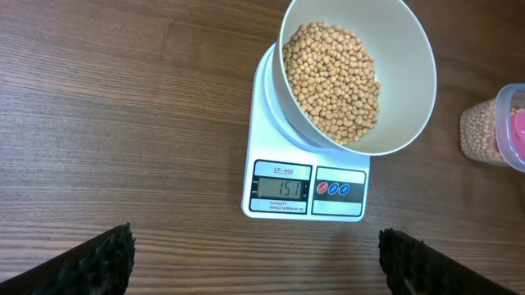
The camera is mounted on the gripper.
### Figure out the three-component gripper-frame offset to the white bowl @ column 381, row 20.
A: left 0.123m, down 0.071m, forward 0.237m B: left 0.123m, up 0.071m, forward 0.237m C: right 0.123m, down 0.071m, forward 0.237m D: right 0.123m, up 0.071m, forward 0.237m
D

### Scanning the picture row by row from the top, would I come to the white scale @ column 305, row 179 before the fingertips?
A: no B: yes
B

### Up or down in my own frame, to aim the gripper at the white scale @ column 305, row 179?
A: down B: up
A

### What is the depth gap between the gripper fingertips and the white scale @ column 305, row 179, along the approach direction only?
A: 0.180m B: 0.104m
A

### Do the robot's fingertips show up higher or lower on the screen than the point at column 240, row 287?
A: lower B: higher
B

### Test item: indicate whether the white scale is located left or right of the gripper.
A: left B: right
B

